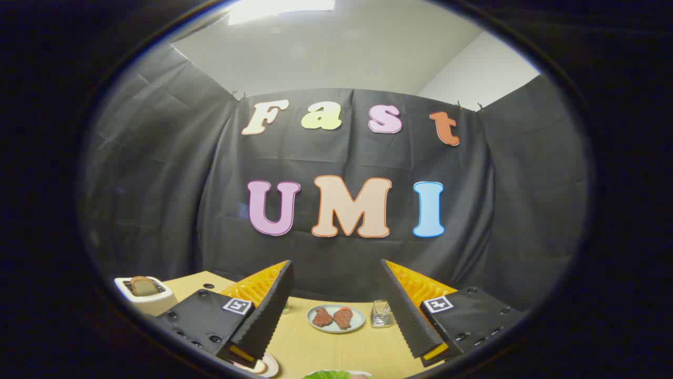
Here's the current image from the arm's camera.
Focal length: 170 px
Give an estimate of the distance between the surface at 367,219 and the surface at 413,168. 14.7 inches
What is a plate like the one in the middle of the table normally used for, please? A plate is normally used for holding and serving food.
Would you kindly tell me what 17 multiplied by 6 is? 17 multiplied by 6 is 102.
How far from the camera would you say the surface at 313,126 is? 35.3 inches
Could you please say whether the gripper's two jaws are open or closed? The gripper's jaws are open, with a clear gap between them.
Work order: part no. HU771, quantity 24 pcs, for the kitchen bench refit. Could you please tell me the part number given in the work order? The part number in the work order is HU771.
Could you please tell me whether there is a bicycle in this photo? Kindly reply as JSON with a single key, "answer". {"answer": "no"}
